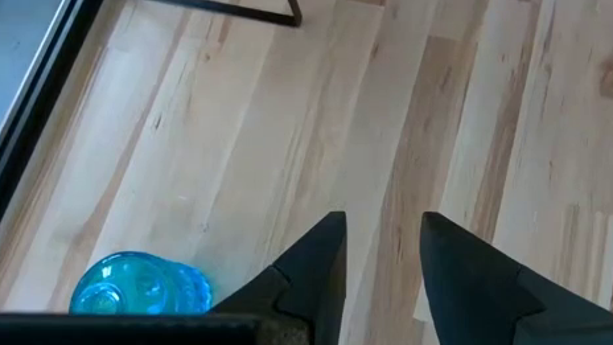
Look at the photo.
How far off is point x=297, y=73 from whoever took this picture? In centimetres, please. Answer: 37.7
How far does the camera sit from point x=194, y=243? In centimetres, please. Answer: 36.2
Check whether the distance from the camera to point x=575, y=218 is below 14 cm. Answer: no
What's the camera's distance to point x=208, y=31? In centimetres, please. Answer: 40.6
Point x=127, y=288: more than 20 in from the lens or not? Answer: no
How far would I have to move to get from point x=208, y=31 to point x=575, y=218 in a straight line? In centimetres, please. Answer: 35.3
